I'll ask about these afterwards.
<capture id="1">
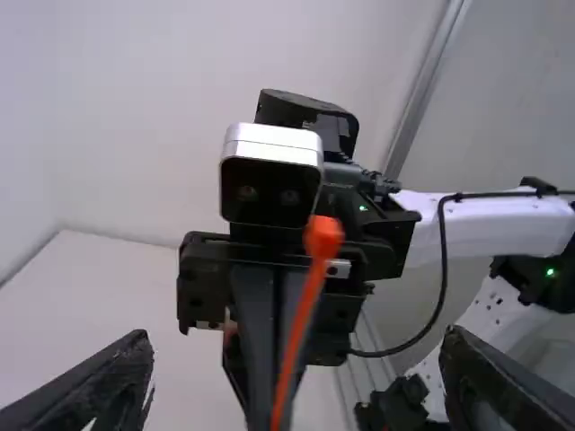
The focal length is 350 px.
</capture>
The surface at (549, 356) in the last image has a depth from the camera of 1346 mm.
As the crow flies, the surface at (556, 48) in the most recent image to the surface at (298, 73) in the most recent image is 581 mm.
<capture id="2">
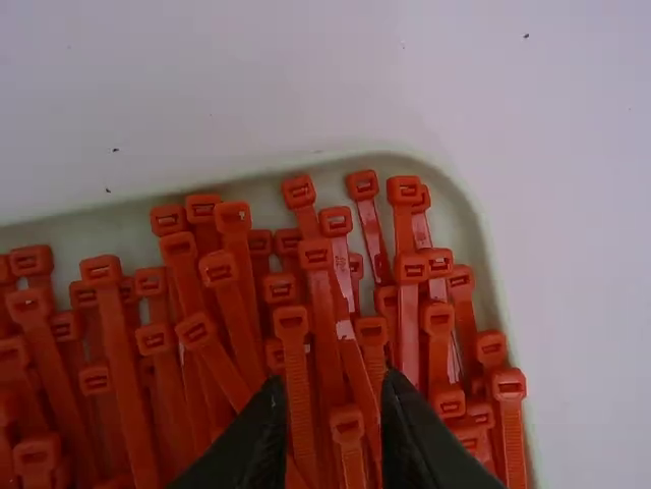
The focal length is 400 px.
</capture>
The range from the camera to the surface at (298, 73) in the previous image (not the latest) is 782 mm.
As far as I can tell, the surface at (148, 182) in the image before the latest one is 871 mm from the camera.
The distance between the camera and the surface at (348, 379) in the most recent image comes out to 116 mm.
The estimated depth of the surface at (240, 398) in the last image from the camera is 109 mm.
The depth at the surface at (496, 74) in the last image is 142 mm.
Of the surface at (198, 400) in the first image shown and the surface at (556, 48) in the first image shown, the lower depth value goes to the surface at (198, 400) in the first image shown.
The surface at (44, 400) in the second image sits 109 mm from the camera.
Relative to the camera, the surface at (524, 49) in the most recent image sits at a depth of 144 mm.
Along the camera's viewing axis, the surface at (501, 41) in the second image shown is 143 mm out.
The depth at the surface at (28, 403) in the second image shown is 107 mm.
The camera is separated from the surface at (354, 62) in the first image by 782 mm.
